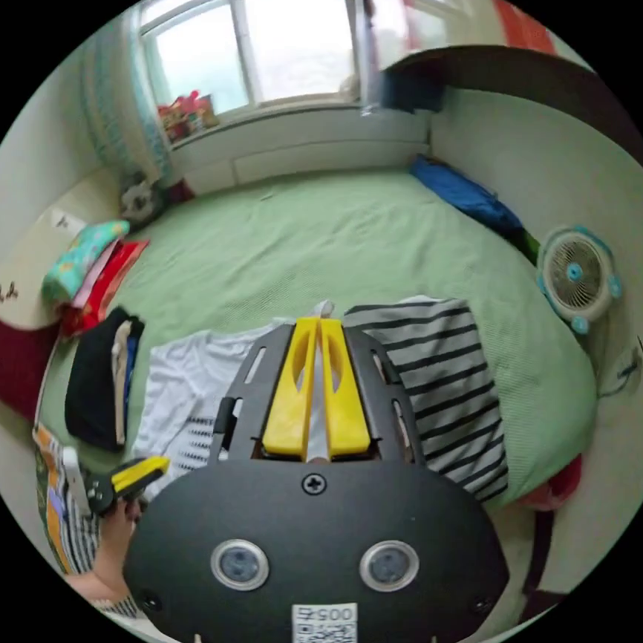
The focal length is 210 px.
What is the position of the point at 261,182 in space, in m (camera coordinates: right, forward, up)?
(-0.385, 1.141, 0.899)

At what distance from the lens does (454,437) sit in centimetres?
24.7

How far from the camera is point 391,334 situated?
0.986 feet

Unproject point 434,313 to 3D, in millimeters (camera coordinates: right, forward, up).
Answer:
(194, 325, 14)

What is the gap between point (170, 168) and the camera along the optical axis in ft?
3.147

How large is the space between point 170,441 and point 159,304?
1.463 ft

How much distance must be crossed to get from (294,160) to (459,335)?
4.555 ft

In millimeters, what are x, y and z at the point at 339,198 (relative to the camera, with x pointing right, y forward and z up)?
(81, 844, 553)

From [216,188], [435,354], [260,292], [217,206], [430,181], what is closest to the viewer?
[435,354]

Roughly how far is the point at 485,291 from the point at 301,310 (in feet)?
1.599

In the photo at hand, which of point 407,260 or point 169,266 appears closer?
point 407,260

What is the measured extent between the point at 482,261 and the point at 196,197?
172.9cm

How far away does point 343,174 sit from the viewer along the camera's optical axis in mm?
1052

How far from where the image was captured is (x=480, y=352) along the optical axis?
29.0 centimetres

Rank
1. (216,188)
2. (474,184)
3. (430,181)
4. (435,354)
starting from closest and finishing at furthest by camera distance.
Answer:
(435,354) → (474,184) → (430,181) → (216,188)

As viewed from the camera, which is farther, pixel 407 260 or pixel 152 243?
pixel 152 243

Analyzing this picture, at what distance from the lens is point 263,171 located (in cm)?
114.6

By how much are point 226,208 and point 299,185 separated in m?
0.413

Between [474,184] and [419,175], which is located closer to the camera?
[474,184]

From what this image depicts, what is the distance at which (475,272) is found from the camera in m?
0.493

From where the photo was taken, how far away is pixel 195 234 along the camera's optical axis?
2.698 ft

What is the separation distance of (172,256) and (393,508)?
102.1 cm

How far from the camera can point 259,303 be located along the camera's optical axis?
1.672 feet
